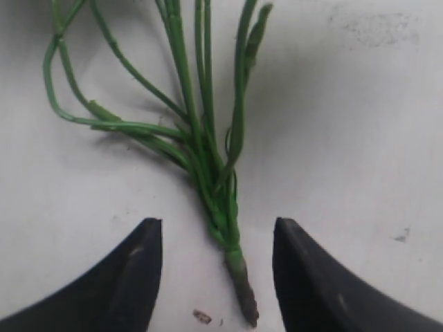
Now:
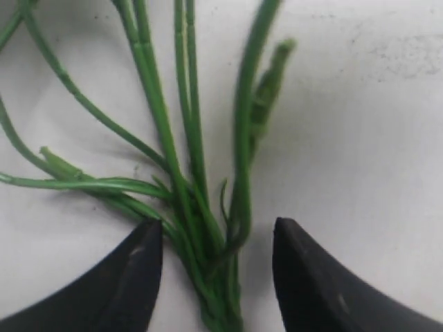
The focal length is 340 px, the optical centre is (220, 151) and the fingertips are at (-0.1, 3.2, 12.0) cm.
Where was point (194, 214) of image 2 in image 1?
[205, 150]
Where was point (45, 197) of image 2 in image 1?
[91, 140]
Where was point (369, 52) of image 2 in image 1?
[343, 27]
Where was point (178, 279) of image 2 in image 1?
[191, 204]
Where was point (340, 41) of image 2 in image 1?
[321, 18]
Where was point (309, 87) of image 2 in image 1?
[296, 52]
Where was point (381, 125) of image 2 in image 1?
[351, 83]
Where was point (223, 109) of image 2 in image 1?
[228, 73]
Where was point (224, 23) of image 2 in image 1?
[232, 3]
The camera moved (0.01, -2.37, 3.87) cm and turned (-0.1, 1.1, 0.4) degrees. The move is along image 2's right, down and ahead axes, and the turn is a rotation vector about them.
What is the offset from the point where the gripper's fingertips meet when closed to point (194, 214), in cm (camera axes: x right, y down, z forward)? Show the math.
In image 1: (205, 150)
Lens distortion: small
Without the rotation = (205, 150) rotated by (0.1, -1.1, -0.4) degrees = (198, 150)
Disparity in y = 150 - 214 = -64 px
Pixels from centre = 150 - 151 = -1 px
Depth = (focal length * move down - pixels from centre * move ahead) / disparity = (340 * (-2.37) - (-1) * 3.87) / (-64) = (-805.8 - (-3.87)) / (-64) = -801.93 / (-64) = 12.5 cm
Right of the camera = (x - centre x) * depth / focal length = (194 - 220) * 12.5 / 340 = -1.0 cm
Down from the camera = (y - centre y) * depth / focal length = (214 - 151) * 12.5 / 340 = 2.3 cm
From the fingertips = (right, down, depth) - fingertips = (-1.0, 2.3, 12.5) - (-0.1, 3.2, 12.0) = (-0.9, -0.9, 0.5) cm
Between the fingers? maybe
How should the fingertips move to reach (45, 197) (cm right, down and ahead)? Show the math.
In image 1: (91, 140)
Lens distortion: small
Without the rotation = (91, 140) rotated by (0.1, -1.1, -0.4) degrees = (83, 140)
Disparity in y = 140 - 197 = -57 px
Pixels from centre = 140 - 151 = -11 px
Depth = (focal length * move down - pixels from centre * move ahead) / disparity = (340 * (-2.37) - (-11) * 3.87) / (-57) = (-805.8 - (-42.57)) / (-57) = -763.23 / (-57) = 13.4 cm
Right of the camera = (x - centre x) * depth / focal length = (45 - 220) * 13.4 / 340 = -6.9 cm
Down from the camera = (y - centre y) * depth / focal length = (197 - 151) * 13.4 / 340 = 1.8 cm
From the fingertips = (right, down, depth) - fingertips = (-6.9, 1.8, 13.4) - (-0.1, 3.2, 12.0) = (-6.8, -1.4, 1.4) cm
Between the fingers? no
